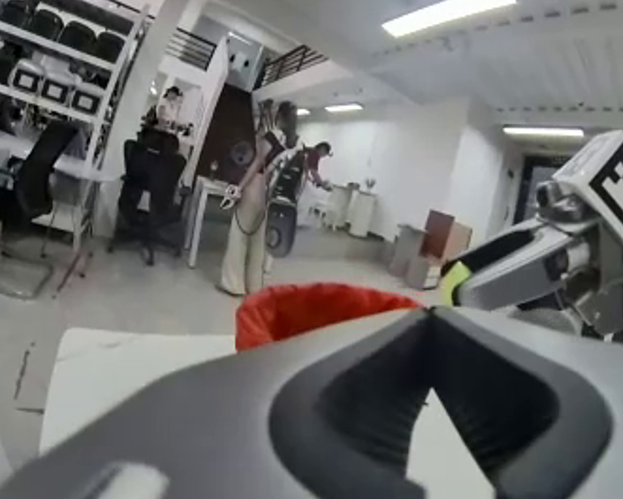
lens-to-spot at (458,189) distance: 3.62 meters
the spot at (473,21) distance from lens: 1.75 meters
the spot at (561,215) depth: 0.16 meters
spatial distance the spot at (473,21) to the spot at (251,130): 6.68 meters
